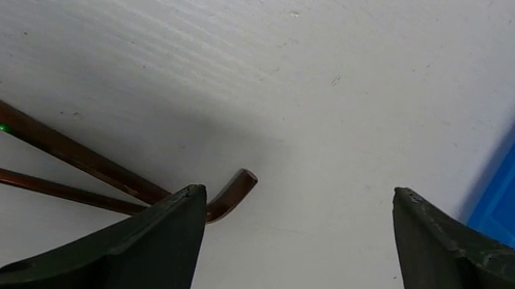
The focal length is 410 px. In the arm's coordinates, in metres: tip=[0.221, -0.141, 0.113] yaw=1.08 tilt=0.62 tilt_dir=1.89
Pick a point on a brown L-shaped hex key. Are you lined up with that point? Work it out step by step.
Brown L-shaped hex key: pixel (5, 117)
Going straight down, the gripper lands at: (226, 109)
Gap right in the image ≈ -0.103 m
Gap up in the image ≈ 0.013 m
Image right, in the arm's axes = (cos(yaw), sin(yaw)) = (cos(1.08), sin(1.08)) = (0.471, 0.882)
Image up, in the arm's axes = (-sin(yaw), cos(yaw)) = (-0.882, 0.471)
Move = gap right × image right + gap up × image up = -0.103 × (0.471, 0.882) + 0.013 × (-0.882, 0.471) = (-0.060, -0.085) m
New position = tip + move = (0.221, -0.141) + (-0.060, -0.085) = (0.161, -0.226) m
Length of the move = √((-0.060)² + (-0.085)²) = 0.104 m
Lined up (within 0.02 m)? 0.104 ≥ 0.02, so no
